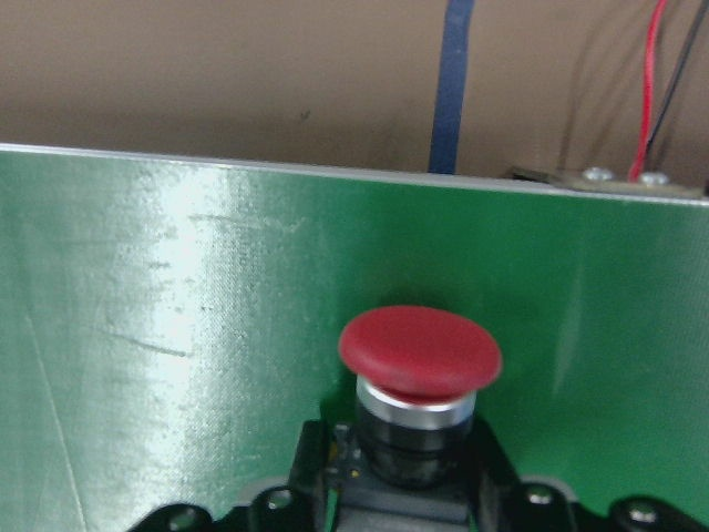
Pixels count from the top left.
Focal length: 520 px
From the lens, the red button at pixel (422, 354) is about 12 centimeters away.
